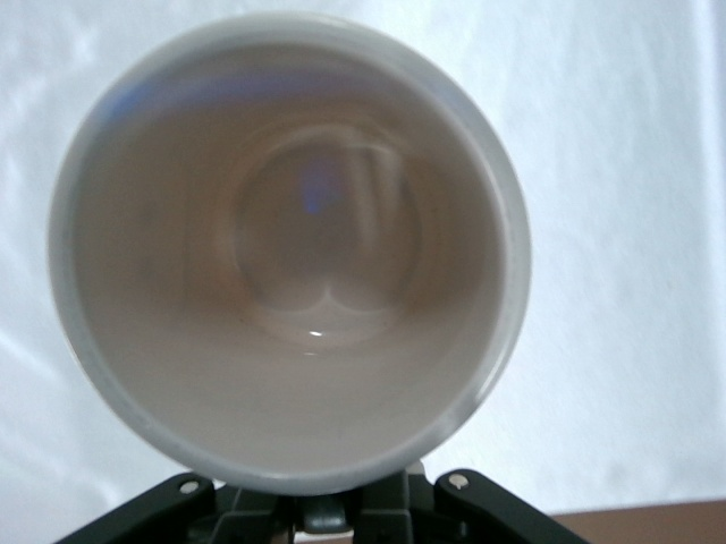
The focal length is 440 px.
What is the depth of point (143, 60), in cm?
30.1
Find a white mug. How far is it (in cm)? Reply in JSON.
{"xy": [290, 232], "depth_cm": 16.9}
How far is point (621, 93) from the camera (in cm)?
28.8
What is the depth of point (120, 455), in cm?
32.2
